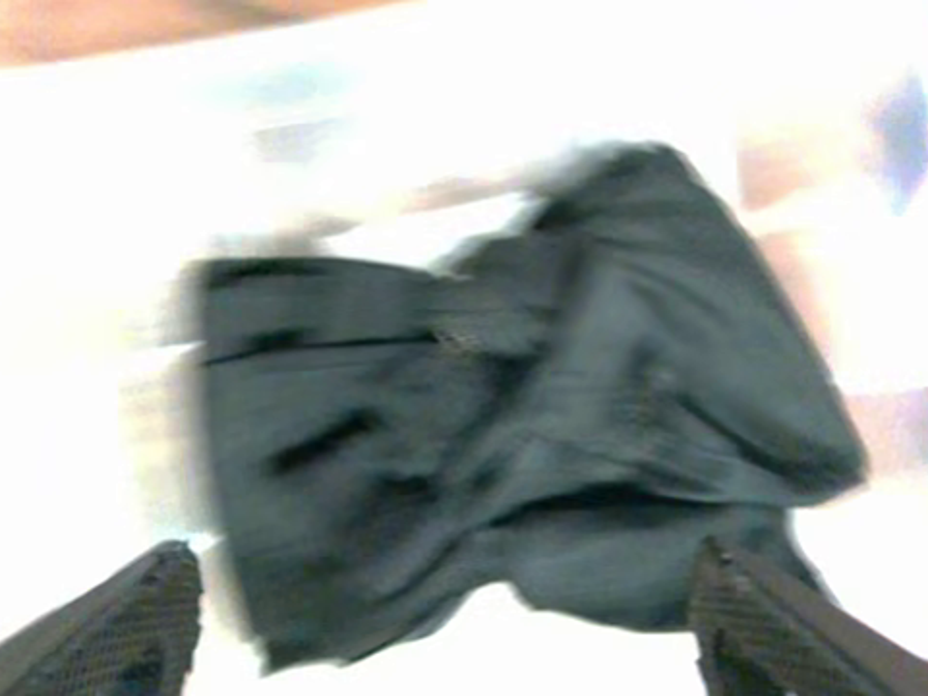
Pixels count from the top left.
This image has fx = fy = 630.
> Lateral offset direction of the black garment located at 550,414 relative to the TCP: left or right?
Right!
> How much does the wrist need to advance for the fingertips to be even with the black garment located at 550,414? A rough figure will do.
Roughly 17 cm.
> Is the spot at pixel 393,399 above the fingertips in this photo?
Yes.
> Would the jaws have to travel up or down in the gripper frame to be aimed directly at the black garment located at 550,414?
Down.
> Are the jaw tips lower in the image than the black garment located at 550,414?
Yes.
